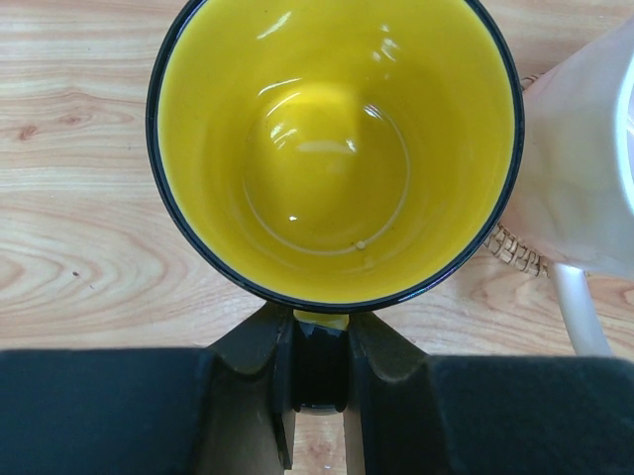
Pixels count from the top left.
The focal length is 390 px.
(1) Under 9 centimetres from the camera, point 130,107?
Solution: No.
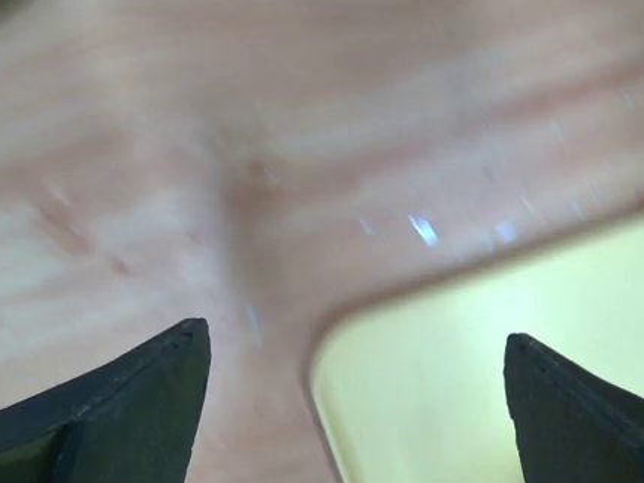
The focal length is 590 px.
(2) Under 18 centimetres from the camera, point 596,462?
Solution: Yes.
